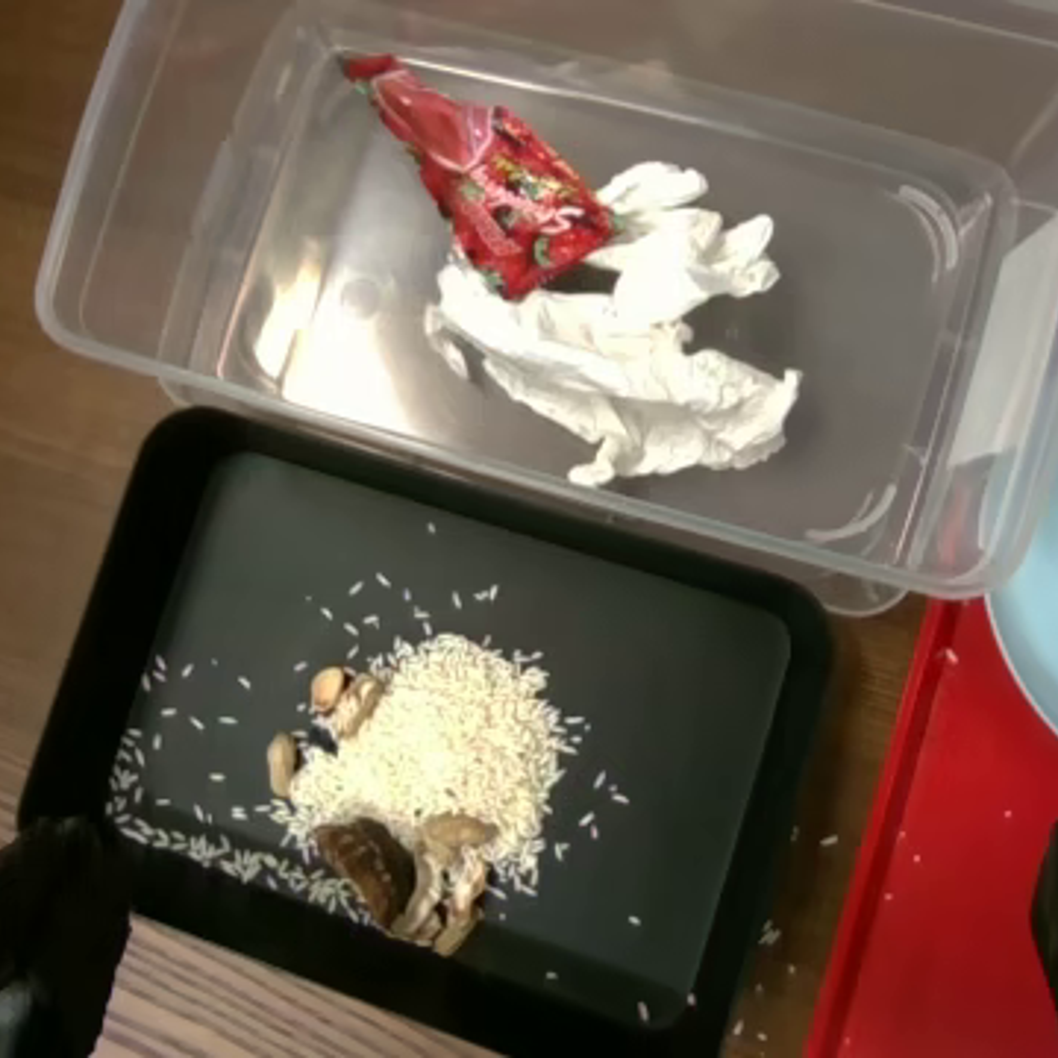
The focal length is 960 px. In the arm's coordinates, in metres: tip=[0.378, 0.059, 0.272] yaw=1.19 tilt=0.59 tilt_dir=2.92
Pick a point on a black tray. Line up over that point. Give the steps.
Black tray: at (274, 518)
Spot straight below the gripper: (654, 712)
Error right in the picture ≈ -0.156 m
Error up in the picture ≈ 0.075 m
Picture right, in the arm's axes = (cos(yaw), sin(yaw)) = (cos(1.19), sin(1.19)) = (0.372, 0.928)
Picture up, in the arm's axes = (-sin(yaw), cos(yaw)) = (-0.928, 0.372)
Move = error right * picture right + error up * picture up = -0.156 * (0.372, 0.928) + 0.075 * (-0.928, 0.372) = (-0.128, -0.117) m
New position = tip + move = (0.378, 0.059) + (-0.128, -0.117) = (0.250, -0.058) m
Distance to move = sqrt((-0.128)^2 + (-0.117)^2) = 0.173 m
Lined up before moving (within 0.02 m)? 0.173 >= 0.02, so no
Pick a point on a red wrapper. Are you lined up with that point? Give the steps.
Red wrapper: at (530, 221)
Spot straight below the gripper: (654, 712)
Error right in the picture ≈ -0.047 m
Error up in the picture ≈ 0.184 m
Picture right, in the arm's axes = (cos(yaw), sin(yaw)) = (cos(1.19), sin(1.19)) = (0.372, 0.928)
Picture up, in the arm's axes = (-sin(yaw), cos(yaw)) = (-0.928, 0.372)
Move = error right * picture right + error up * picture up = -0.047 * (0.372, 0.928) + 0.184 * (-0.928, 0.372) = (-0.188, 0.025) m
New position = tip + move = (0.378, 0.059) + (-0.188, 0.025) = (0.190, 0.084) m
Distance to move = sqrt((-0.188)^2 + 0.025^2) = 0.190 m
Lined up (within 0.02 m)? 0.190 >= 0.02, so no
